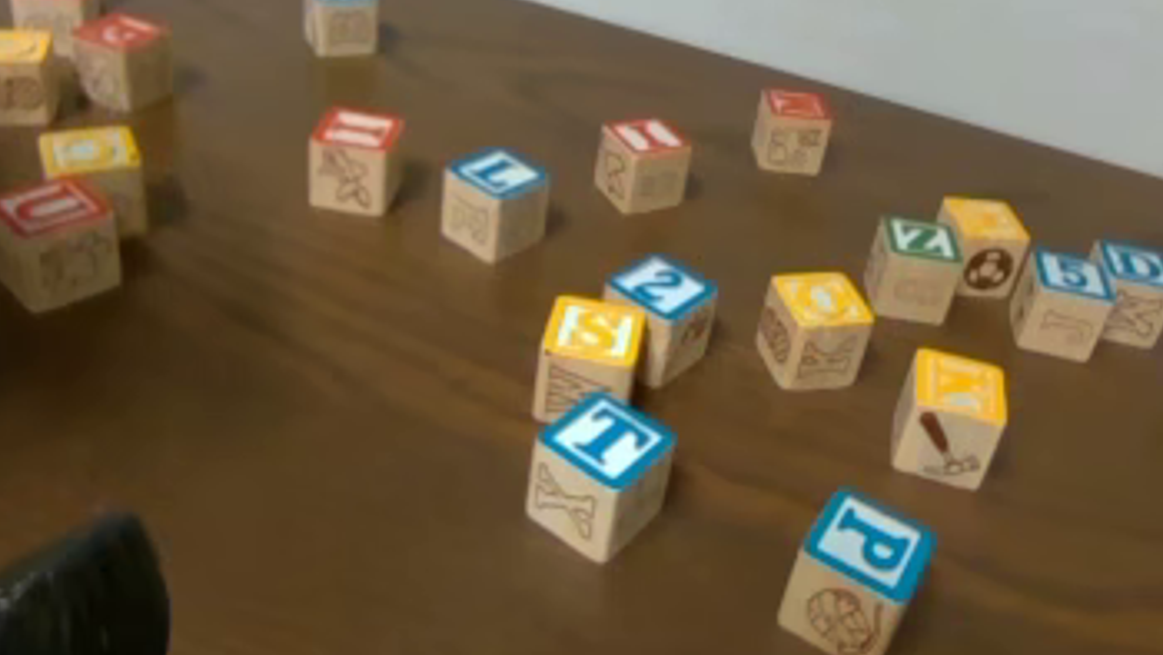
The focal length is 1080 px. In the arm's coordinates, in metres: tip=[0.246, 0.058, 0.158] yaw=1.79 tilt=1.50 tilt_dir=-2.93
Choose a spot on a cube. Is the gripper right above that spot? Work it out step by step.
Cube: at (656, 284)
Where the gripper would land: below the image
Gap right in the image ≈ 0.003 m
Gap up in the image ≈ 0.248 m
Image right, in the arm's axes = (cos(yaw), sin(yaw)) = (cos(1.79), sin(1.79)) = (-0.217, 0.976)
Image up, in the arm's axes = (-sin(yaw), cos(yaw)) = (-0.976, -0.217)
Move = gap right × image right + gap up × image up = 0.003 × (-0.217, 0.976) + 0.248 × (-0.976, -0.217) = (-0.243, -0.051) m
New position = tip + move = (0.246, 0.058) + (-0.243, -0.051) = (0.003, 0.007) m
Length of the move = √((-0.243)² + (-0.051)²) = 0.248 m
Lined up (within 0.02 m)? 0.248 ≥ 0.02, so no
